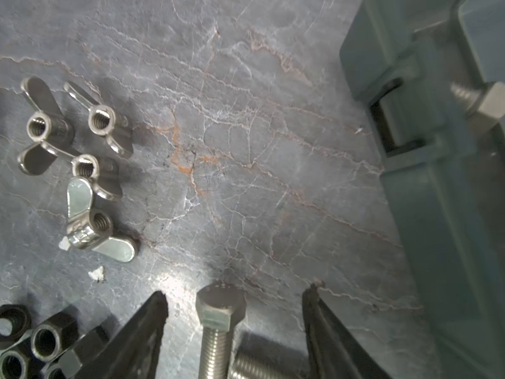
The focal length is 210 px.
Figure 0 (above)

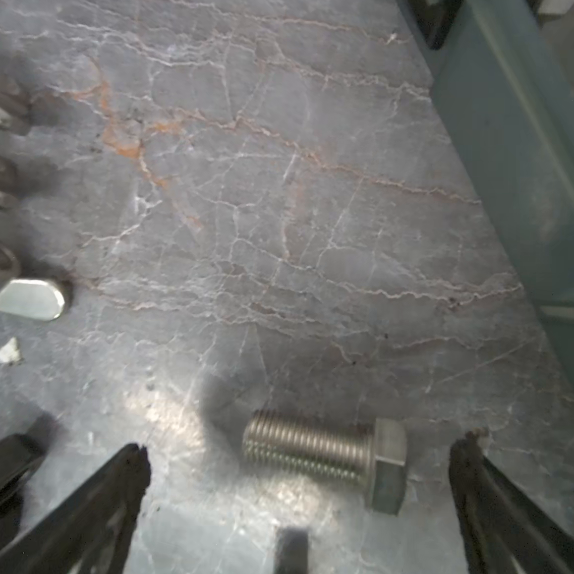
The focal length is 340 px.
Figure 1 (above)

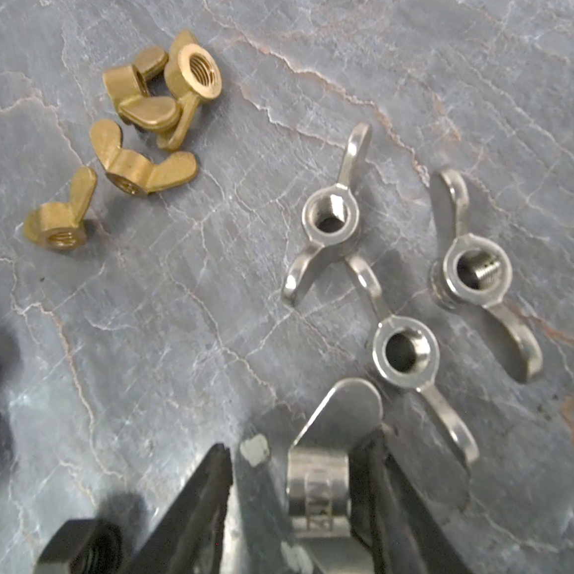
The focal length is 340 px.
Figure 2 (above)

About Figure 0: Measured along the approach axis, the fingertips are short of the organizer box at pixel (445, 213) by 0.5 cm.
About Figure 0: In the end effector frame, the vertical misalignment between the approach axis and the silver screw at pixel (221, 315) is 0.6 cm down.
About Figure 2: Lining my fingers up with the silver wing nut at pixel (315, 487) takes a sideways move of 0.6 cm right.
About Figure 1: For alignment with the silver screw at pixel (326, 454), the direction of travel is right.
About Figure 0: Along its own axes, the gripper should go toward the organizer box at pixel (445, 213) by 8.1 cm right and 4.3 cm up.
